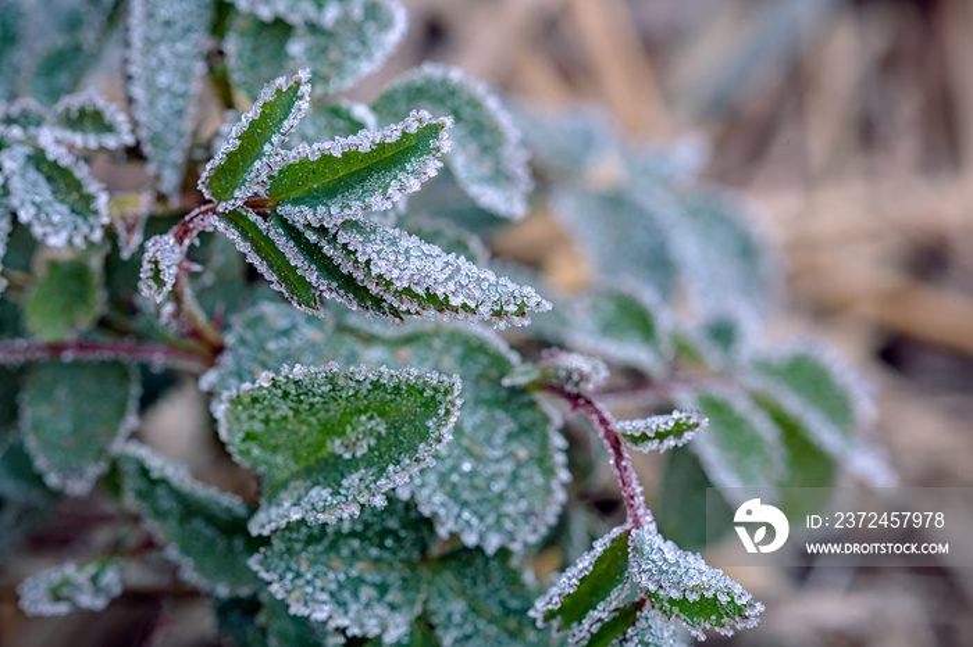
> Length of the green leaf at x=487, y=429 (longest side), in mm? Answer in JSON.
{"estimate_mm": 41}
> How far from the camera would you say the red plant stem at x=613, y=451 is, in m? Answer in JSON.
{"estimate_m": 0.134}
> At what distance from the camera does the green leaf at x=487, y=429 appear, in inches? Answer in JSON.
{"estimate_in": 5.9}
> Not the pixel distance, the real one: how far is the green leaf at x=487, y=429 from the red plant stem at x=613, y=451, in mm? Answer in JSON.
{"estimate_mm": 21}
